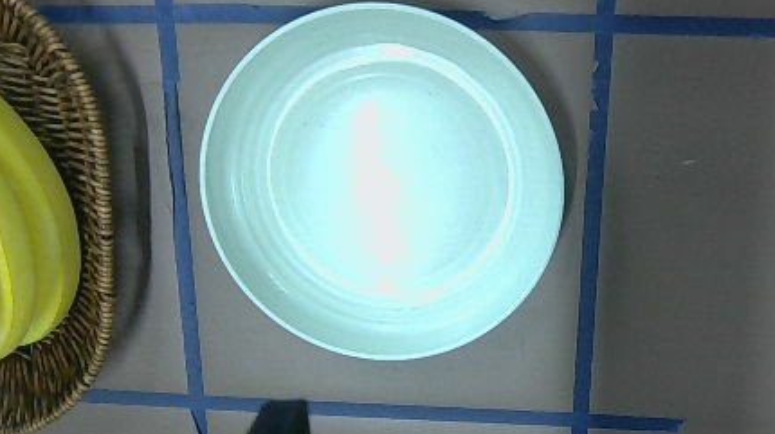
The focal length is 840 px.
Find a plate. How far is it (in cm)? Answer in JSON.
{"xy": [381, 171], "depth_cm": 46.9}
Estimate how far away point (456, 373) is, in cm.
50.8
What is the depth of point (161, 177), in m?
0.483
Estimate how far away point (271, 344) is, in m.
0.509
